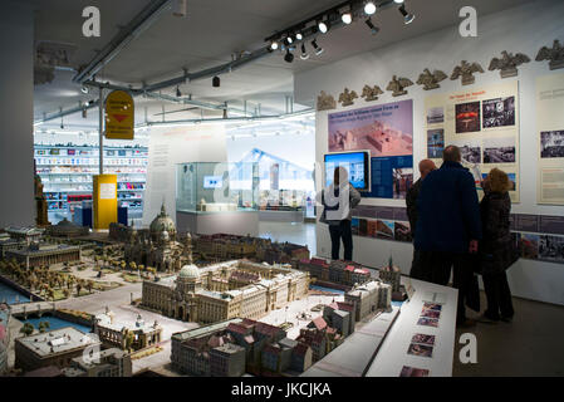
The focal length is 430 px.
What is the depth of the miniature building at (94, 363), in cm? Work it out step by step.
Endpoints: (64, 368), (132, 367)
True size ≈ 35.6 cm
Apparent size = √((132 - 64)² + (368 - 367)²) = 68 px
Depth = focal length × true size / apparent size = 430 × 35.6 / 68 = 225.1 cm
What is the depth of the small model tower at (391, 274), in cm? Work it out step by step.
Endpoints: (392, 258), (392, 291)
True size ≈ 32.4 cm
Apparent size = 291 - 258 = 33 px
Depth = focal length × true size / apparent size = 430 × 32.4 / 33 = 422.2 cm
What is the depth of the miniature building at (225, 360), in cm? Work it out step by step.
Endpoints: (209, 359), (245, 359)
True size ≈ 20.3 cm
Apparent size = 245 - 209 = 36 px
Depth = focal length × true size / apparent size = 430 × 20.3 / 36 = 242.5 cm
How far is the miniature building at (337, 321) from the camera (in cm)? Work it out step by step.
Endpoints: (342, 302), (342, 336)
True size ≈ 23.7 cm
Apparent size = 336 - 302 = 34 px
Depth = focal length × true size / apparent size = 430 × 23.7 / 34 = 299.7 cm
